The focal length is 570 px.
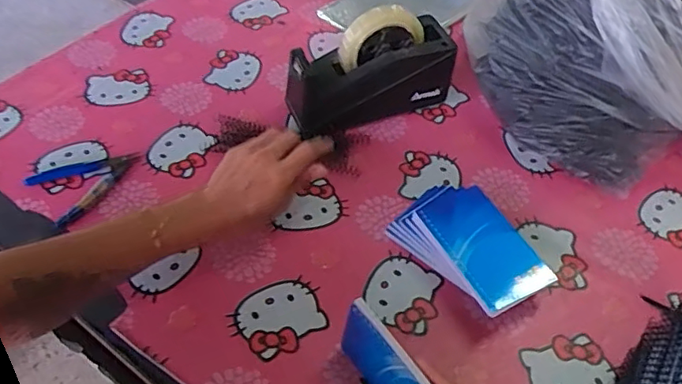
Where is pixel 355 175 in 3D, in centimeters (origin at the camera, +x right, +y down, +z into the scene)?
(1.8, -2.0, 69.0)

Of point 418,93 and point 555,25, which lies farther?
point 418,93

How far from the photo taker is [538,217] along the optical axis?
659 mm

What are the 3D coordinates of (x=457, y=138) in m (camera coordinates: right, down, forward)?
(0.151, -0.069, 0.739)

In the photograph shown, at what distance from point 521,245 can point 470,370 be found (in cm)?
13.7

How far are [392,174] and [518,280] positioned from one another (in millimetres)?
206

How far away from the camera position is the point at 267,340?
0.55m

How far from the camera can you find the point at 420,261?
616mm

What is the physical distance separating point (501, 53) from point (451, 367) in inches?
15.19

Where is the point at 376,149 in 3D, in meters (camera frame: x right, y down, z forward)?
(0.045, -0.053, 0.720)

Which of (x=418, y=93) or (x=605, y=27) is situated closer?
(x=605, y=27)

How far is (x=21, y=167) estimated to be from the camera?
68.7 centimetres

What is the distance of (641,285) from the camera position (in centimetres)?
60.5

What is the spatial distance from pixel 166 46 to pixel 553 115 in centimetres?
55.3

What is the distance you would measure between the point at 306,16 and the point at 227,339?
552mm

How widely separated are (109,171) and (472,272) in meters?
0.44

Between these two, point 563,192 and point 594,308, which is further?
point 563,192

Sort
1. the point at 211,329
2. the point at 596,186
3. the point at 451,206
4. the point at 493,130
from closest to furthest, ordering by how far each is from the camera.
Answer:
the point at 211,329
the point at 451,206
the point at 596,186
the point at 493,130

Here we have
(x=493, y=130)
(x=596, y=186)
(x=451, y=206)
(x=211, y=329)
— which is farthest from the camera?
(x=493, y=130)

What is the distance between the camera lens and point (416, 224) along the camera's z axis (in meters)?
0.61

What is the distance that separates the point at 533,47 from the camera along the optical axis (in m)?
0.67

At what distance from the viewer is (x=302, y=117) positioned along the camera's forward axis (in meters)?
0.72

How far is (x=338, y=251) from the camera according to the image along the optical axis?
619 millimetres
